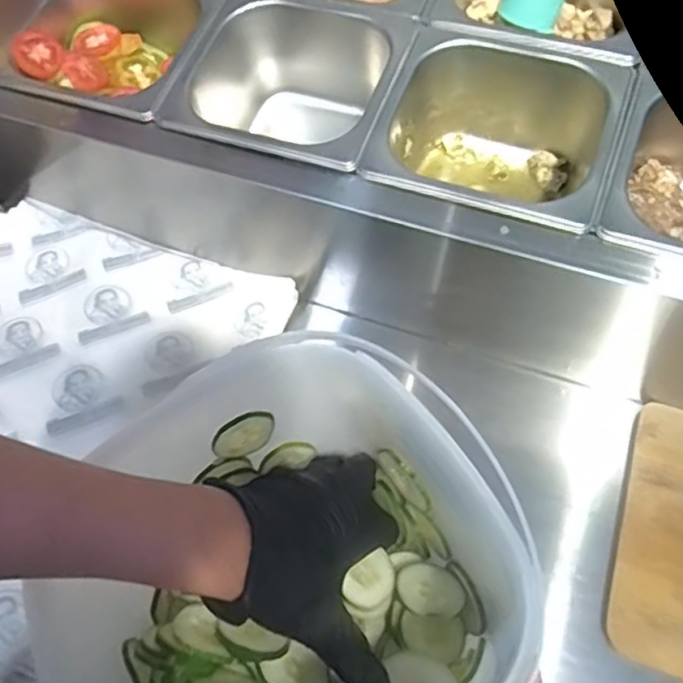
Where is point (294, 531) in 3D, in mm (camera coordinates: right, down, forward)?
(-25, 104, 349)

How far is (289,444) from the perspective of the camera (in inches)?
17.62

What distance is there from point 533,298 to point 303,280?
207 millimetres

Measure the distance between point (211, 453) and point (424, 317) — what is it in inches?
10.07

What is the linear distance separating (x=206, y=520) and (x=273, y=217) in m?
0.372

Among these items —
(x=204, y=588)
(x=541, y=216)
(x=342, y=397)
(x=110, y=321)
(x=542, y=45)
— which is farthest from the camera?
(x=110, y=321)

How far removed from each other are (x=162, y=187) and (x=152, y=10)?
184 millimetres

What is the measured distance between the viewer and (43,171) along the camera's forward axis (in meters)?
0.676

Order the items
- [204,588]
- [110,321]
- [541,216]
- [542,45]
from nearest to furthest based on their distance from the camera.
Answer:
1. [204,588]
2. [541,216]
3. [542,45]
4. [110,321]

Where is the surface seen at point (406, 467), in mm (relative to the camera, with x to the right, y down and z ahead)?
(42, 80, 407)

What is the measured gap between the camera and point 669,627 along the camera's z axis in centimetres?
43.7

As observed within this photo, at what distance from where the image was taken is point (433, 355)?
0.584m

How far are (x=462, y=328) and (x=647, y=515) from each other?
0.210 metres

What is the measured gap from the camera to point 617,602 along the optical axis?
453 millimetres

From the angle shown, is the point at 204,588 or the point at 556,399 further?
the point at 556,399

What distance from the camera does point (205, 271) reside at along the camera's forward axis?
0.611 metres

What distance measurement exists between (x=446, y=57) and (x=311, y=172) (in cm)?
15.7

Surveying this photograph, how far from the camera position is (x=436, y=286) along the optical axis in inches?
22.87

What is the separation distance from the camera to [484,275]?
0.568m

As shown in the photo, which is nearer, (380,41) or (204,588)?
(204,588)

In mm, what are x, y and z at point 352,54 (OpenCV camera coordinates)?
(11, -279, 622)

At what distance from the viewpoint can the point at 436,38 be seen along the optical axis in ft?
1.737
